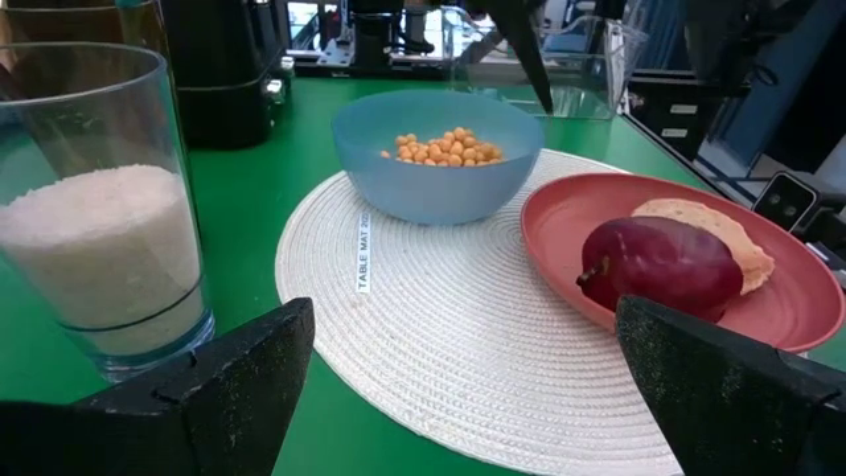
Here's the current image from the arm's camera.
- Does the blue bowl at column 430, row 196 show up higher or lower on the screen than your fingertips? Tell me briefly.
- In the photo, the blue bowl at column 430, row 196 appears higher than the fingertips.
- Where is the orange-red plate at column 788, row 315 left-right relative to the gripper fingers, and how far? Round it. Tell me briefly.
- Looks like 8 in right.
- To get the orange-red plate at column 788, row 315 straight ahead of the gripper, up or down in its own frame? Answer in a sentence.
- The gripper should go down.
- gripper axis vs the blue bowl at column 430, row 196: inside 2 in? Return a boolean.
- true
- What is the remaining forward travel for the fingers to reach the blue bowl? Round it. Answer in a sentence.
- The blue bowl is 8 in ahead.
